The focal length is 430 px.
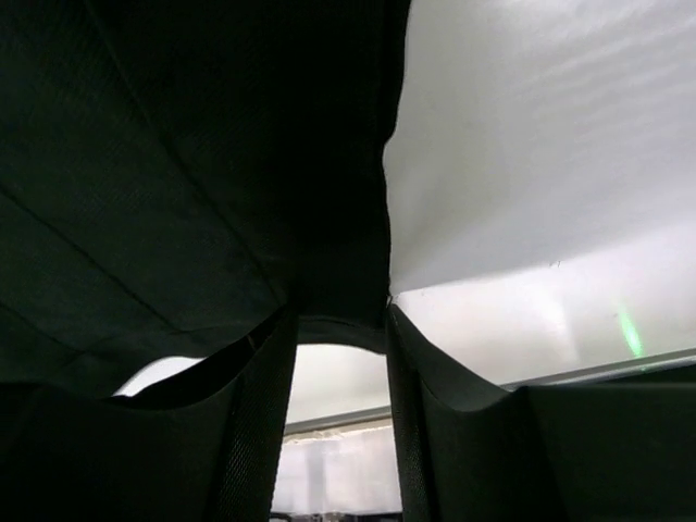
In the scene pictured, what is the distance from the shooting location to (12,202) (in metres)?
0.112

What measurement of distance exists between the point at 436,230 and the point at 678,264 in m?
0.095

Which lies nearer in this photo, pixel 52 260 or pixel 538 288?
pixel 52 260

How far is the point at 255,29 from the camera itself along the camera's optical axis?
7.9 cm

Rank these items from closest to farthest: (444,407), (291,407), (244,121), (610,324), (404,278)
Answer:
(444,407)
(244,121)
(404,278)
(610,324)
(291,407)

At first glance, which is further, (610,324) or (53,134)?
(610,324)

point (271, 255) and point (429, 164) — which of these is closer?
point (429, 164)

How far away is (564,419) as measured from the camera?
32 millimetres

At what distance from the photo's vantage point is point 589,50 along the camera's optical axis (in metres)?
0.086

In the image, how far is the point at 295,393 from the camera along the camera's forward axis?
0.799 ft

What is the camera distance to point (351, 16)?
78mm

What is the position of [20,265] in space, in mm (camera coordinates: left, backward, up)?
(107, -133, -3)

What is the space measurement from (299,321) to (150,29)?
0.378 ft

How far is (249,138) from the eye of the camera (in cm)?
9.9

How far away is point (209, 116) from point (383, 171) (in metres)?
0.043

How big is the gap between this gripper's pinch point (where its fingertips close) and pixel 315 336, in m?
0.038

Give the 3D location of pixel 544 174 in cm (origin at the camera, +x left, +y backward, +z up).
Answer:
(-5.0, -11.4, 2.2)

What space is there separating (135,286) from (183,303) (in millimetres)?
17

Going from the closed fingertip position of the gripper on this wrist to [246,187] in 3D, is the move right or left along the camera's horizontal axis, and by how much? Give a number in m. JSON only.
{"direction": "left", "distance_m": 0.023}

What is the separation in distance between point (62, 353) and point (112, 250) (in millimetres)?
83

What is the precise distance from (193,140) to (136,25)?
0.026 metres

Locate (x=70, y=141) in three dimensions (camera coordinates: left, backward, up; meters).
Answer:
(0.067, -0.098, 0.027)

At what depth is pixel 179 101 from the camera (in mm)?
91

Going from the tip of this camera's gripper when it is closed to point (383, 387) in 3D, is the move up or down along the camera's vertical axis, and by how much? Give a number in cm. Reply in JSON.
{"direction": "down", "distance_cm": 5.5}

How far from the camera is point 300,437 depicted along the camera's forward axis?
30.2 cm

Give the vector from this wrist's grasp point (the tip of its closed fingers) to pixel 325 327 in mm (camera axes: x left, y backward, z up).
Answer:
(7, -27, -10)

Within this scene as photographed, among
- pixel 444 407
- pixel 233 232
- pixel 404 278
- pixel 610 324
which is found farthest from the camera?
pixel 610 324
